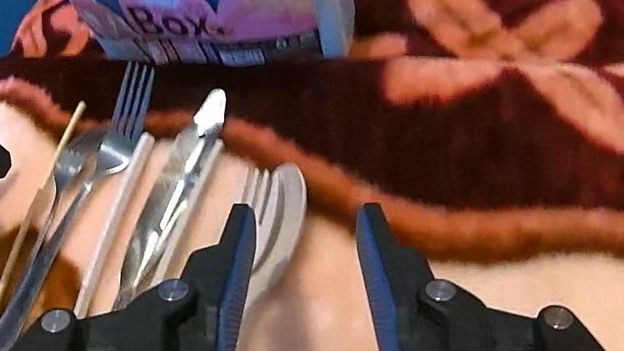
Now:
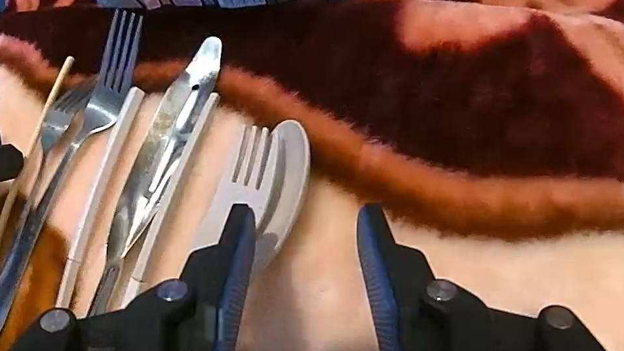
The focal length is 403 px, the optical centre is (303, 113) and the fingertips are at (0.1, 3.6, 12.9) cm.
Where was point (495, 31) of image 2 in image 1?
[469, 83]
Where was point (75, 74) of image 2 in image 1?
[87, 119]
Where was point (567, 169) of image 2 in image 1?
[536, 201]
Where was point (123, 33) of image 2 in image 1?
[135, 84]
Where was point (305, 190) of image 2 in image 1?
[302, 226]
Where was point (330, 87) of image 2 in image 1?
[323, 136]
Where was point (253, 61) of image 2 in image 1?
[254, 113]
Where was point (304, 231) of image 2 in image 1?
[302, 263]
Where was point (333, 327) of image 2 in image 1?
[331, 345]
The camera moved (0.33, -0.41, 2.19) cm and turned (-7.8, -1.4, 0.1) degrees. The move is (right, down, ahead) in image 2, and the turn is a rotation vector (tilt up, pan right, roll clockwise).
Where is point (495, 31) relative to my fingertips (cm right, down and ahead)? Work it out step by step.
Same point in image 1: (469, 83)
Lens distortion: too large to triangulate
Estimated depth ≈ 16.5 cm
Right of the camera ≈ 8.7 cm
Down from the camera ≈ -3.7 cm
Offset = (right, down, depth) − fingertips = (8.7, -3.7, 16.5) − (0.1, 3.6, 12.9) = (8.6, -7.3, 3.6) cm
Between the fingers? no
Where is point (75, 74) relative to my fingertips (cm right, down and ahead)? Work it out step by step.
Same point in image 1: (87, 119)
Lens distortion: too large to triangulate
Estimated depth ≈ 21.6 cm
Right of the camera ≈ -13.8 cm
Down from the camera ≈ -2.4 cm
Offset = (right, down, depth) − fingertips = (-13.8, -2.4, 21.6) − (0.1, 3.6, 12.9) = (-13.9, -6.0, 8.7) cm
Between the fingers? no
